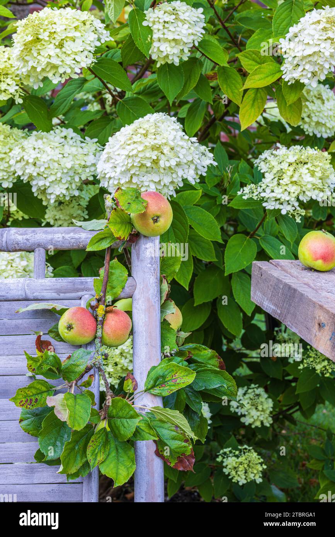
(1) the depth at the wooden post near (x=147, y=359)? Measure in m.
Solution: 1.25 metres
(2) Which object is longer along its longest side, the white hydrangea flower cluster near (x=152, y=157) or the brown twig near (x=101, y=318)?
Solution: The brown twig
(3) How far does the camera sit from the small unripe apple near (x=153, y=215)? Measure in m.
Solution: 1.24 metres
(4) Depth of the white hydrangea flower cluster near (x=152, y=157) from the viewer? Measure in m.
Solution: 1.43 metres
